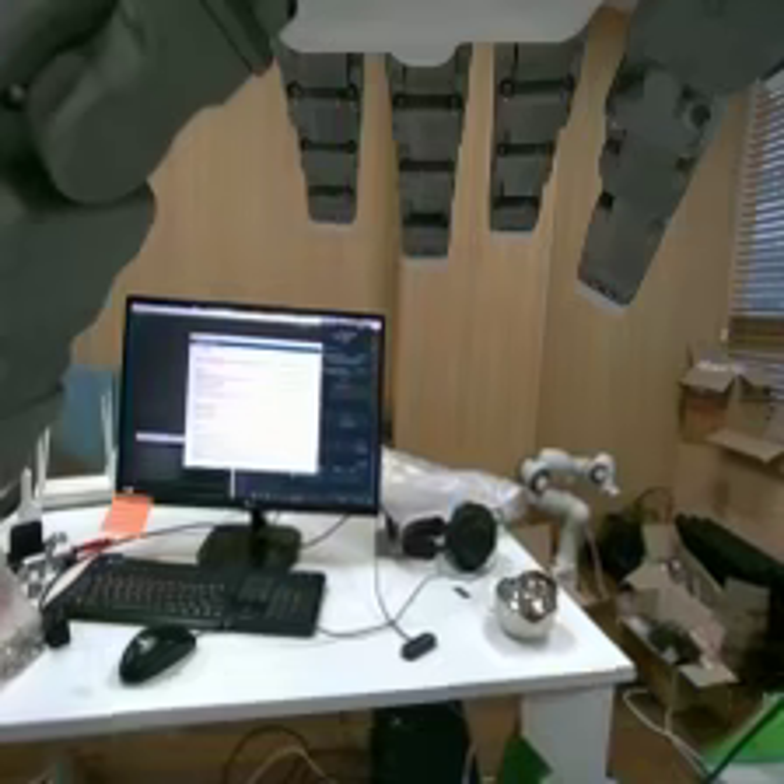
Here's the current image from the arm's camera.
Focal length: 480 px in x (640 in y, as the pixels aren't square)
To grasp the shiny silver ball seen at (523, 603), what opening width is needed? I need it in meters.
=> 0.106 meters wide.
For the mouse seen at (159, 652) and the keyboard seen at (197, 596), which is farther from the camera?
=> The keyboard sits farther back.
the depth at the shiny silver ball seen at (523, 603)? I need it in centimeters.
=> It's 84.7 centimeters away.
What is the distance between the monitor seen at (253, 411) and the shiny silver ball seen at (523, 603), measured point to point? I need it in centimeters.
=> My estimate is 60.4 centimeters.
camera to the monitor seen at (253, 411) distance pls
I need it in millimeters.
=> 1008 millimeters, roughly.
